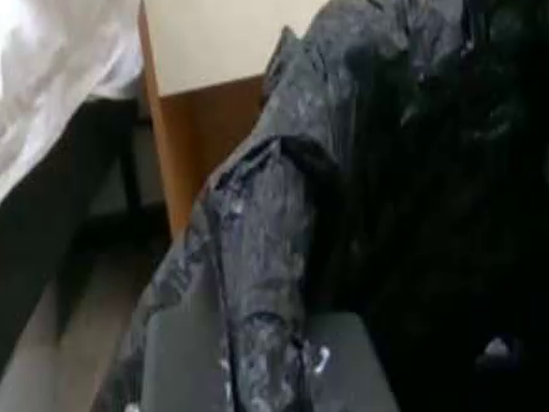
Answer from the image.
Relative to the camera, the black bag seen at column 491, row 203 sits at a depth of 18 cm.
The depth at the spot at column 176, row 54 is 79 cm.
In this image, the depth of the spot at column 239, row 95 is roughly 90 cm.
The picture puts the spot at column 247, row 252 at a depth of 12 cm.
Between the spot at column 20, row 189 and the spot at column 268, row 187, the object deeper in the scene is the spot at column 20, row 189.
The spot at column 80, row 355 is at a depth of 91 cm.
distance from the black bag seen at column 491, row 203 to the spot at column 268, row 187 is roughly 8 cm
